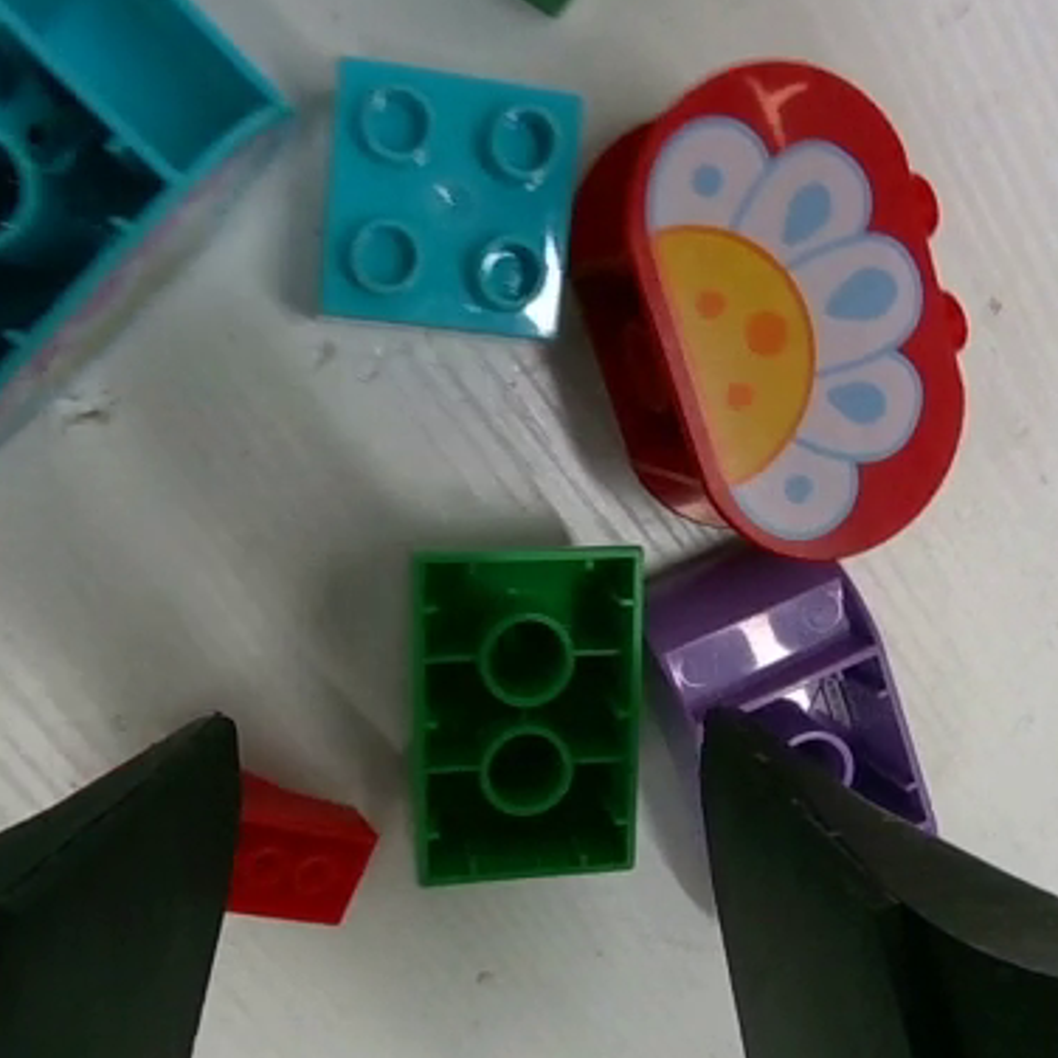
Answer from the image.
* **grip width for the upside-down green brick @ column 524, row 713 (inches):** 1.2
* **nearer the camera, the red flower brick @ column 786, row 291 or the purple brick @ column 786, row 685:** red flower brick
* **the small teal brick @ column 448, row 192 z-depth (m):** 0.139
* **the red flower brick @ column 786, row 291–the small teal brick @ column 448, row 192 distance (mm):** 44
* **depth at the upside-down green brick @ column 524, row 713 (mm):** 156
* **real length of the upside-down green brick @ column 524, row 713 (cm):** 4.6
